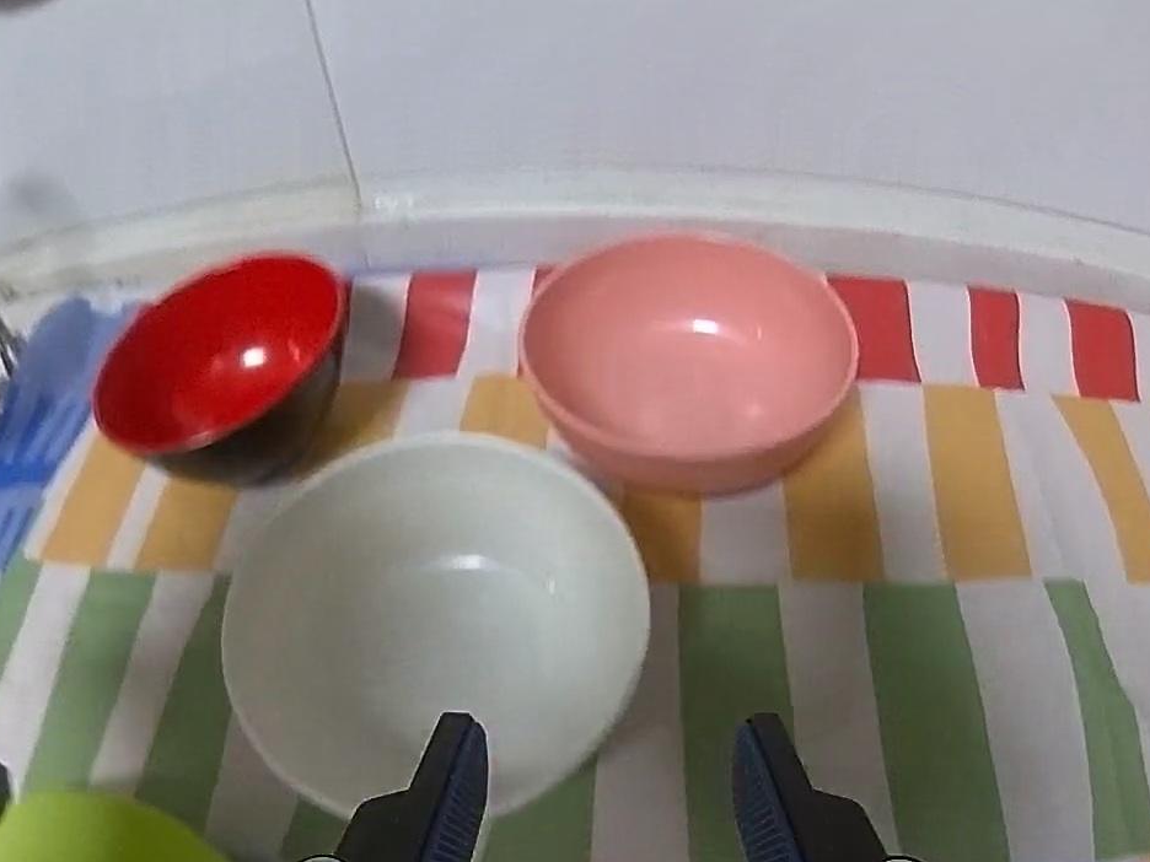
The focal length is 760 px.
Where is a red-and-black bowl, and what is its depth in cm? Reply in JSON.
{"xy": [218, 386], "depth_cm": 32.2}
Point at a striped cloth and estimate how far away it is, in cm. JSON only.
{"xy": [1071, 607], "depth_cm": 26.2}
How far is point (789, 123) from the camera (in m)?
0.315
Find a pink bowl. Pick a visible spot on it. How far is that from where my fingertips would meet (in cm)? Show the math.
Where the fingertips would meet: at (615, 738), depth: about 12.9 cm
Pink bowl: at (689, 362), depth: about 32.1 cm
Forward = object depth - fingertip depth = 32.1 - 12.9 = 19.2 cm
Right of the fingertips: about 3.4 cm
Down from the fingertips: about -10.8 cm
Total distance = sqrt(forward^2 + right^2 + down^2) = sqrt(19.2^2 + 3.4^2 + (-10.8)^2) = 22.3 cm
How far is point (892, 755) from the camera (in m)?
0.237
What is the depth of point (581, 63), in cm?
30.1
